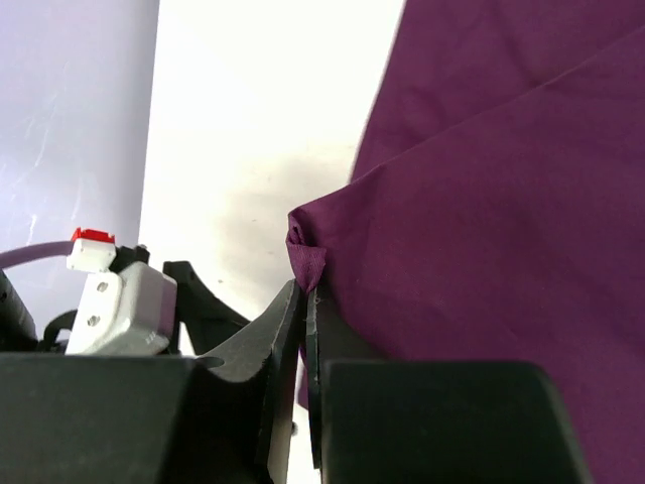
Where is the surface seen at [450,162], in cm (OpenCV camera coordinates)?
(8.5, -5.6, 26.1)

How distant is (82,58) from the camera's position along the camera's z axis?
1.944 ft

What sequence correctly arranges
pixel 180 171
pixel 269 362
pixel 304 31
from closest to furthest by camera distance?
1. pixel 269 362
2. pixel 304 31
3. pixel 180 171

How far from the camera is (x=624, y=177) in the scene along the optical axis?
21.3cm

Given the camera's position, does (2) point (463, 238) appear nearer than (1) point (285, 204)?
Yes

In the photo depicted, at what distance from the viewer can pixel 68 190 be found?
2.020 feet

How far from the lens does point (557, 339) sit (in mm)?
223

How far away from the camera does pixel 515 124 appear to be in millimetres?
246

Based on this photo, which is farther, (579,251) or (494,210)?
(494,210)

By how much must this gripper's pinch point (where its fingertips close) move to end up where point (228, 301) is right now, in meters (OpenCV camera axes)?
(-0.111, 0.050, 0.341)

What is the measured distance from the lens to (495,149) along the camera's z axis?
9.81 inches

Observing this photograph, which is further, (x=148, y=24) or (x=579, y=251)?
(x=148, y=24)

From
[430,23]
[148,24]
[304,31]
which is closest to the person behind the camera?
[430,23]

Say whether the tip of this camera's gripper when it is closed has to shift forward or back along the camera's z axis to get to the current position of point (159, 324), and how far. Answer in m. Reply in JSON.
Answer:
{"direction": "forward", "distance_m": 0.041}

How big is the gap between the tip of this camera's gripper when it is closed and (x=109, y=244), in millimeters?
121

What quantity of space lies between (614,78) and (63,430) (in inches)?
11.24

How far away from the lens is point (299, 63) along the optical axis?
40.1 cm

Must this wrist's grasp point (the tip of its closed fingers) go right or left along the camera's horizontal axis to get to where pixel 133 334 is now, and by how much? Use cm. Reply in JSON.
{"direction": "left", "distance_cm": 8.2}

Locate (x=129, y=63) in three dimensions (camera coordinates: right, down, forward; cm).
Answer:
(-31.7, -30.3, 64.1)

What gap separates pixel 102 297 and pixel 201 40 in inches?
18.14

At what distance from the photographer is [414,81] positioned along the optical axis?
30.1 cm

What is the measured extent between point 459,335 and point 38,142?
0.638m

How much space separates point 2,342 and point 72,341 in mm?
54

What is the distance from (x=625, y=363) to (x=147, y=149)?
665 millimetres

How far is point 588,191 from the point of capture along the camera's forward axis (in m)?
0.221

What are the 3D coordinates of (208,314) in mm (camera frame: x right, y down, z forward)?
(-86, 50, 297)

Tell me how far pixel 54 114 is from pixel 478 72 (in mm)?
601
